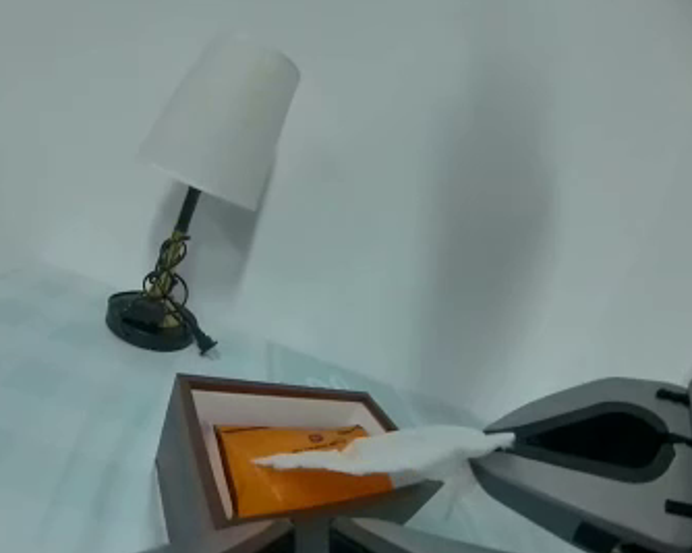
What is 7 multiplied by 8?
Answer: 56
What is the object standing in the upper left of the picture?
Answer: It is a table lamp with a white shade.
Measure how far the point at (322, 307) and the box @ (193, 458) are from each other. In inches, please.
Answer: 16.8 inches
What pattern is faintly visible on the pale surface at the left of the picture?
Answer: a checked pattern
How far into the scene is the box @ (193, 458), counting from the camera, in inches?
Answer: 5.2 inches
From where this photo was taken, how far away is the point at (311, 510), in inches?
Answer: 5.4 inches
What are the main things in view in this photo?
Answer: lamp, open box, orange packet, white tissue, grippers
